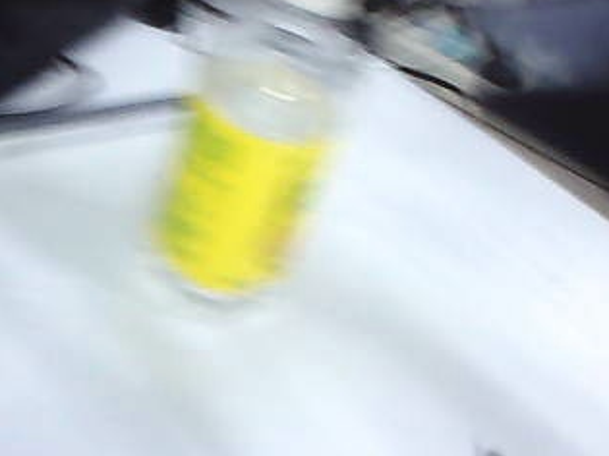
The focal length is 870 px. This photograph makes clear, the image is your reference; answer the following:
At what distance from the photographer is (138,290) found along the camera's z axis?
39.2 centimetres

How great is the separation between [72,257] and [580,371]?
255 mm

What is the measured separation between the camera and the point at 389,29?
0.754 meters

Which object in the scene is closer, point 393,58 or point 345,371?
point 345,371

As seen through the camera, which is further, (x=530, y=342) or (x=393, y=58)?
(x=393, y=58)

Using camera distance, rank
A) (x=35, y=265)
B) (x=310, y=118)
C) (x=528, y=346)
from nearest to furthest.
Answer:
(x=310, y=118), (x=35, y=265), (x=528, y=346)

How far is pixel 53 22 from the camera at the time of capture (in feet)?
1.596

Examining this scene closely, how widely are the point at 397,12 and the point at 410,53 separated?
0.226 feet

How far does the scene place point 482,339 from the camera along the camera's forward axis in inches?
17.68

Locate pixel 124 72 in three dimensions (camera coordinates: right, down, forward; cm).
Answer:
(-10.9, -9.4, 51.9)

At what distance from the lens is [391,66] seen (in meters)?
0.654

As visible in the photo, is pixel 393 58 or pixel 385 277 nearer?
pixel 385 277

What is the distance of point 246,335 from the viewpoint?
0.395 m

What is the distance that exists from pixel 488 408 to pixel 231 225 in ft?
0.498

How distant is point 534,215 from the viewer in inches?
21.96

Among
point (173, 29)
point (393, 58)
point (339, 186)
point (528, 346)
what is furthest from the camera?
point (393, 58)

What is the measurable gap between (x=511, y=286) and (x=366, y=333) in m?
0.108

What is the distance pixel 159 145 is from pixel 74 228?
9.2 centimetres

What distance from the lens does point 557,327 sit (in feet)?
1.568

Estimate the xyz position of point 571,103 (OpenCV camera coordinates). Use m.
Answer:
(0.084, -0.040, 0.284)

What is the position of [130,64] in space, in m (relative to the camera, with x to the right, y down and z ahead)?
(-0.107, -0.101, 0.530)

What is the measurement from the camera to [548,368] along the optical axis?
1.479 ft

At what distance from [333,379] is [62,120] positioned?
199mm
